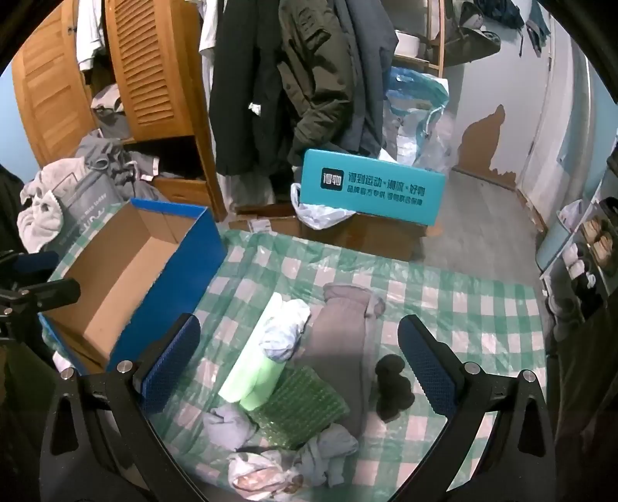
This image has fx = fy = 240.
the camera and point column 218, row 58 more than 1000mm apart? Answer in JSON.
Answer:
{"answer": false}
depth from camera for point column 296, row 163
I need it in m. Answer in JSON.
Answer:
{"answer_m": 0.559}
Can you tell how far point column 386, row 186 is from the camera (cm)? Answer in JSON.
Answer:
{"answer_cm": 51.5}
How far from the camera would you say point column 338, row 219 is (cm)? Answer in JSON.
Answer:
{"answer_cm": 57.2}
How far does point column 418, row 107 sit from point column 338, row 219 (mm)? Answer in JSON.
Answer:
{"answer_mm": 353}
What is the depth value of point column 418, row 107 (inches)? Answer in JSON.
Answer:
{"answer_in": 17.5}
